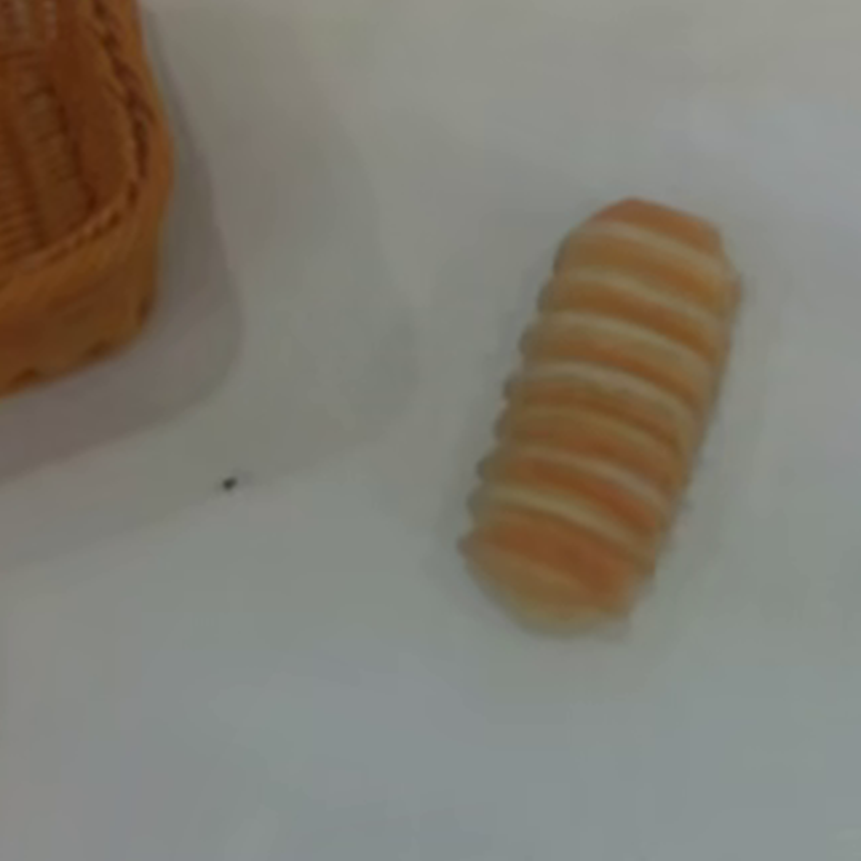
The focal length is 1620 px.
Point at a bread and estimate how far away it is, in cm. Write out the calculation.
Position in the image: (624, 354)
Edge pixels: (534, 624), (673, 208)
Apparent size = sqrt((673 - 534)^2 + (624 - 208)^2) = 439 px
Actual size: about 14.7 cm
Depth = focal length * actual size / apparent size = 1620 * 14.7 / 439 = 54.2 cm
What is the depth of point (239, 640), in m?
0.52
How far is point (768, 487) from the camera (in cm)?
52.6
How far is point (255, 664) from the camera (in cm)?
51.4
